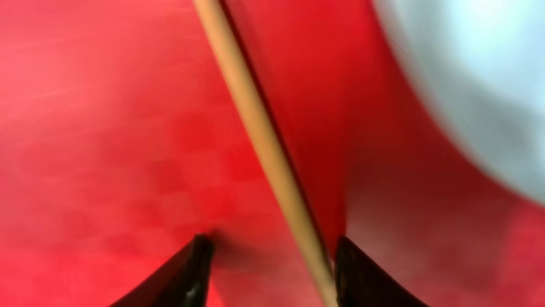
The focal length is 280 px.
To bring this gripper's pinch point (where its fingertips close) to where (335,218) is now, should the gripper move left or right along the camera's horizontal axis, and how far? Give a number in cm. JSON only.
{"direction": "right", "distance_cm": 2.2}

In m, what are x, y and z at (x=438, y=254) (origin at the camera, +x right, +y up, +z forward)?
(0.062, -0.037, 0.102)

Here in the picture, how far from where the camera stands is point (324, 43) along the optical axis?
0.073 metres

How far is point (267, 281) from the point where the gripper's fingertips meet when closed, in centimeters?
1.7

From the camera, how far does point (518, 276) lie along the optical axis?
10.6 centimetres

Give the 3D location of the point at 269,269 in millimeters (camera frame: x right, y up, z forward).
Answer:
(-1, -42, 101)

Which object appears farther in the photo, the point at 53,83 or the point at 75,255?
the point at 75,255

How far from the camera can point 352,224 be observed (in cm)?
9.6

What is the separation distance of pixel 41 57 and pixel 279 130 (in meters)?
0.069

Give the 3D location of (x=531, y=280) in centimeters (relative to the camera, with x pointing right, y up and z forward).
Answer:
(10.0, -4.9, 10.6)

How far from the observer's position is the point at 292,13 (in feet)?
0.231

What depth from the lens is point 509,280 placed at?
4.19 inches

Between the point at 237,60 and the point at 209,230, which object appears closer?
the point at 237,60

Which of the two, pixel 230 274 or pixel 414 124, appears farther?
pixel 230 274

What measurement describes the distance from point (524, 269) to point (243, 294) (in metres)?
0.109

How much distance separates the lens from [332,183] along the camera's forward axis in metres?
0.089

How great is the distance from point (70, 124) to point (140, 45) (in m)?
0.034

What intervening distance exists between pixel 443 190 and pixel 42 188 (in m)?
0.134

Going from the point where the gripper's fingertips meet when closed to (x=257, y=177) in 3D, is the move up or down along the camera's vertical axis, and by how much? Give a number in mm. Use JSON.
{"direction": "up", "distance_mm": 26}

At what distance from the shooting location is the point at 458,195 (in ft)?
0.301

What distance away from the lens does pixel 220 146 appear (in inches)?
3.34

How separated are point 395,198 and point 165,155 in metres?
0.076

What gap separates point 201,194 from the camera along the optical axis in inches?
3.60

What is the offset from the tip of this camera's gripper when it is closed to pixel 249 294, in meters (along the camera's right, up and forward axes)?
(-0.008, -0.022, 0.014)

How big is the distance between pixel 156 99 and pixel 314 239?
6.7cm
